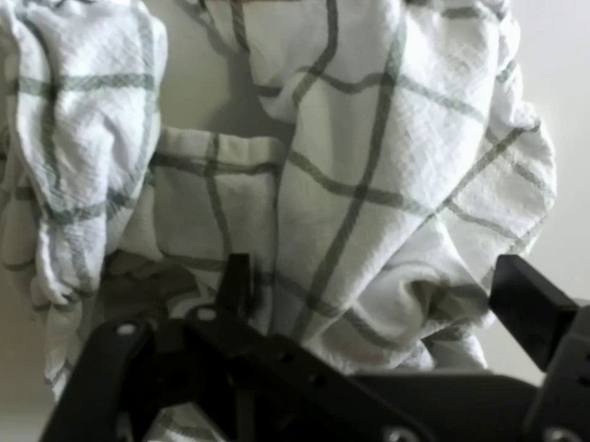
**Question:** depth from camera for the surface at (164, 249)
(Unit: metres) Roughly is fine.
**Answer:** about 0.17m

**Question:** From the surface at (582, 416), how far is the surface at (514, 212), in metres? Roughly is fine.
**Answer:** about 0.14m

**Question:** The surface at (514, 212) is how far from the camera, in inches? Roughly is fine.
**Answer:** about 8in

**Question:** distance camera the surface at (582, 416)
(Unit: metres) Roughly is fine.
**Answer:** about 0.07m

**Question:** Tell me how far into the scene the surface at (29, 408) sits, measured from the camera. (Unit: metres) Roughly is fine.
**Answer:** about 0.25m

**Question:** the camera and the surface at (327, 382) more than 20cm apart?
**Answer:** nope

